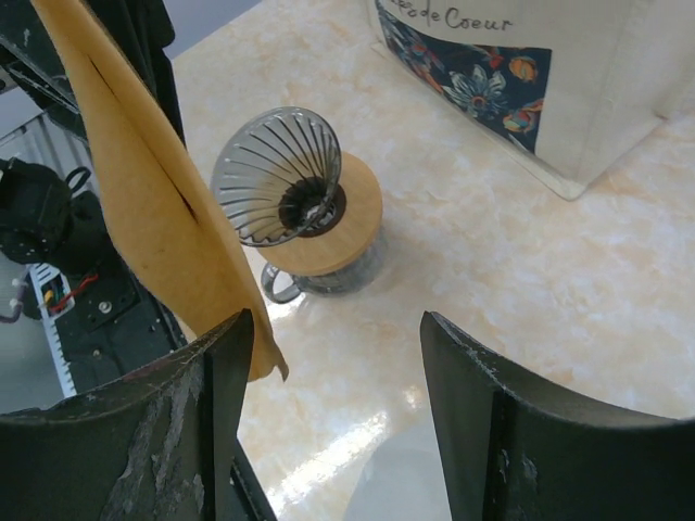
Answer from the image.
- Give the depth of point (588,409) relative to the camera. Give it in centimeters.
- Approximately 7.0 centimeters
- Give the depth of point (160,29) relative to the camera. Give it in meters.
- Approximately 0.171 meters
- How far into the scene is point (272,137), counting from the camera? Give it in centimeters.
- Approximately 33.8 centimeters
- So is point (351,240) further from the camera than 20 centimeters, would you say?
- Yes
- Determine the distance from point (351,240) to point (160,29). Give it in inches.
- Approximately 8.2 inches
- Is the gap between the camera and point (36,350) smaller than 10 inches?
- No
